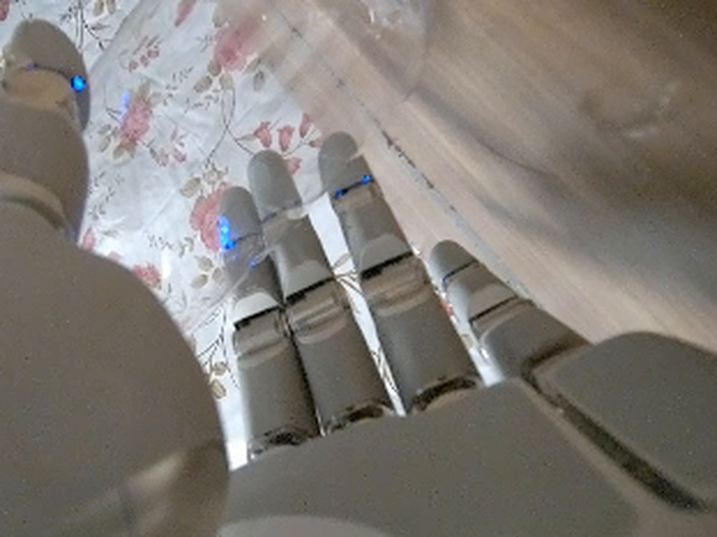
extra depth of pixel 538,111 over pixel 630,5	4.3 centimeters.
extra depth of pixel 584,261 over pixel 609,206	3.8 centimeters.
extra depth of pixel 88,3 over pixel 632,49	57.0 centimeters.
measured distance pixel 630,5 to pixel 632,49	0.7 centimeters.
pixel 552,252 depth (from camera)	18.2 centimeters.
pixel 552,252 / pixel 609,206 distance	5.6 centimeters.
